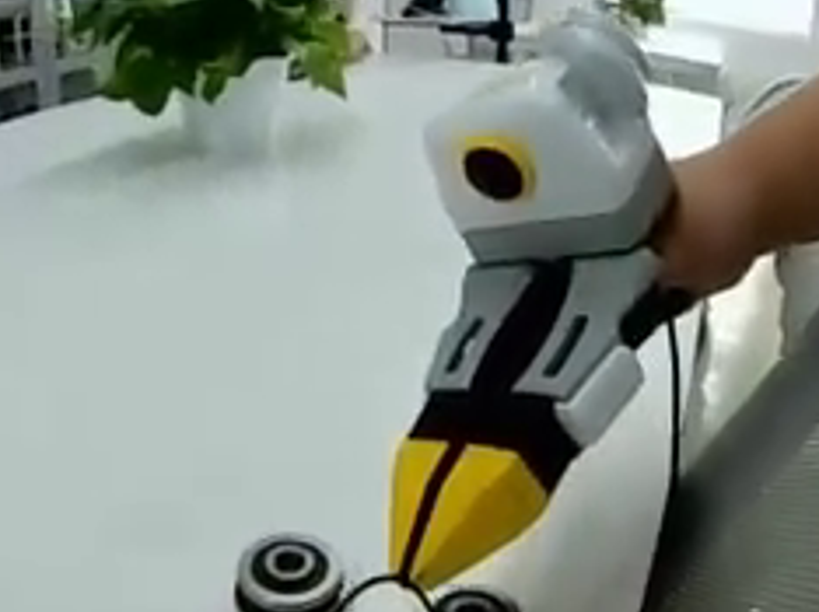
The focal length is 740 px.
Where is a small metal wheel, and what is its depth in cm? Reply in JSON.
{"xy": [288, 592], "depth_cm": 27.6}
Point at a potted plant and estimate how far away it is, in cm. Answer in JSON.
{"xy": [204, 19], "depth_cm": 81.1}
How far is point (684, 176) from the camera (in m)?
0.283
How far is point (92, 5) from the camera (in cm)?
81.0
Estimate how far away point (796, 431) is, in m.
0.311
